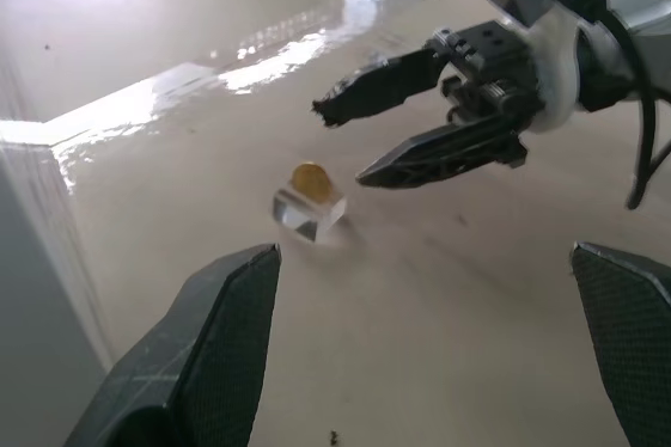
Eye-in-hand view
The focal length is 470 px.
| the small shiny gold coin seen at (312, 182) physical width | 2 cm |
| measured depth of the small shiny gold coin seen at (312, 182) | 25 cm |
